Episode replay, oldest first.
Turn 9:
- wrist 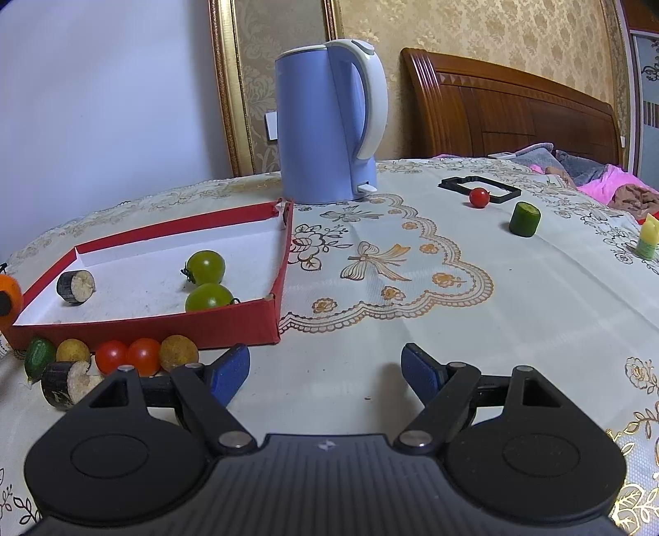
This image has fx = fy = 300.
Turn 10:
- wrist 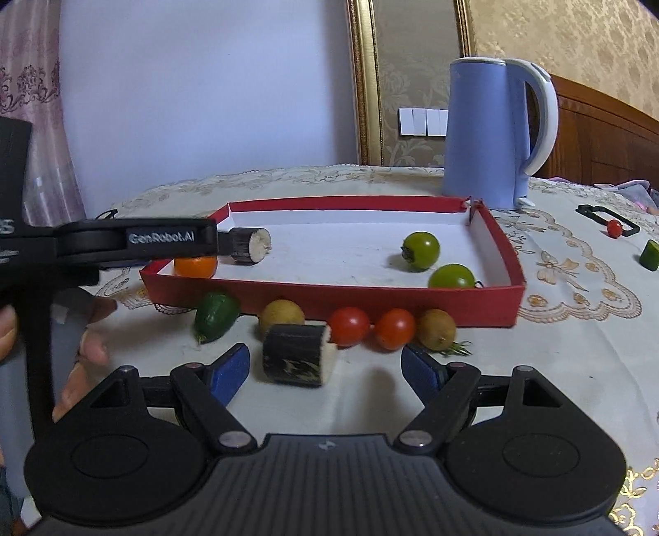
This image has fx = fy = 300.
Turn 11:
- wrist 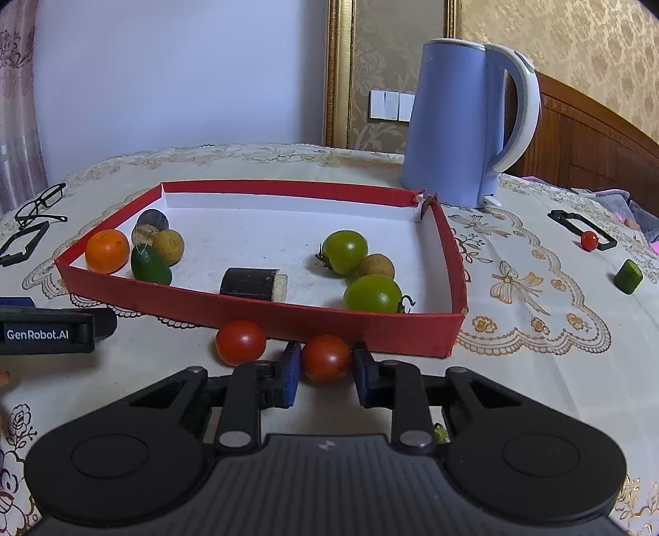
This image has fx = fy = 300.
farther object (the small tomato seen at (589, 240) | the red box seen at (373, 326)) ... the small tomato
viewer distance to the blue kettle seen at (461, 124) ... 329mm
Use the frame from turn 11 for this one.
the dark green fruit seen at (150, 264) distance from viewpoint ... 198mm
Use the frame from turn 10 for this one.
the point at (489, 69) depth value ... 314mm
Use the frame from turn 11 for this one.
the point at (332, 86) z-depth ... 760mm
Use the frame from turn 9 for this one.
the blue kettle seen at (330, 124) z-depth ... 376mm
